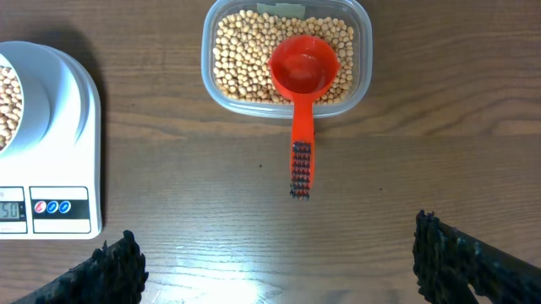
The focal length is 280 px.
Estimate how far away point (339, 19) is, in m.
0.275
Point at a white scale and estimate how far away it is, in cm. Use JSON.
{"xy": [49, 174], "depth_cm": 30.6}
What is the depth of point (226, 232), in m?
0.325
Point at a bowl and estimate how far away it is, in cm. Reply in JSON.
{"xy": [30, 130], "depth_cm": 26.1}
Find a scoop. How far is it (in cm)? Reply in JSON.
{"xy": [303, 62], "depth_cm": 27.3}
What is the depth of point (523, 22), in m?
0.326
